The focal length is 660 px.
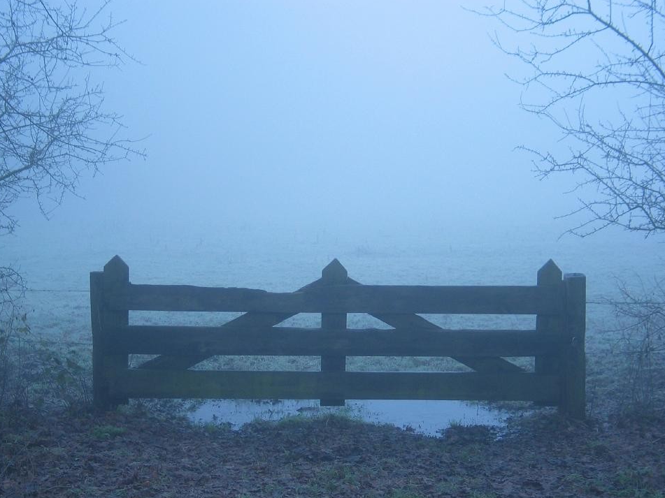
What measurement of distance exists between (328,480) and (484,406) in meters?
3.73

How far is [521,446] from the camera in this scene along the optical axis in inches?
251

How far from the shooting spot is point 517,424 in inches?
288

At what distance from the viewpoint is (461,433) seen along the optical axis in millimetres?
6876

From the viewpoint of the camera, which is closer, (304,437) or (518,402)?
(304,437)

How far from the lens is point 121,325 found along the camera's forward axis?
702cm

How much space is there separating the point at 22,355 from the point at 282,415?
14.3ft

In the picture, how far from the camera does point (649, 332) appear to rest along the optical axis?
7.52 metres

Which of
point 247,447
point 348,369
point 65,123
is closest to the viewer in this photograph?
point 247,447

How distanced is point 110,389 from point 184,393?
0.79 meters

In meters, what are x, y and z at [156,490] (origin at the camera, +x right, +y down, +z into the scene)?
(-1.31, 1.80, 4.90)

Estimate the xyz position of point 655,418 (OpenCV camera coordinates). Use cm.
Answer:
(331, 174, 675)

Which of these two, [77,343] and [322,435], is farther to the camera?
[77,343]

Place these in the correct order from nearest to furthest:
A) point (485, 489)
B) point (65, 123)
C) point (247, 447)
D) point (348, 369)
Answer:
1. point (485, 489)
2. point (247, 447)
3. point (65, 123)
4. point (348, 369)

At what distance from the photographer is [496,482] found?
17.3 ft

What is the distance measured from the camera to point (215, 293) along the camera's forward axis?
6.83 meters

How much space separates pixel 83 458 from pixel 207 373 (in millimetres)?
1675

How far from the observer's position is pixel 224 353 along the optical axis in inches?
273

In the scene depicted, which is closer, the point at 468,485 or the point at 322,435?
the point at 468,485

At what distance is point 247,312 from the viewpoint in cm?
691

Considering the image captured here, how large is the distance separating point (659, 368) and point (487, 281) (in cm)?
1254

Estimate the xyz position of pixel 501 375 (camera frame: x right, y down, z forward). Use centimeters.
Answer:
(177, 133, 693)

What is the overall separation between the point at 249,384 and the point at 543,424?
3138 mm
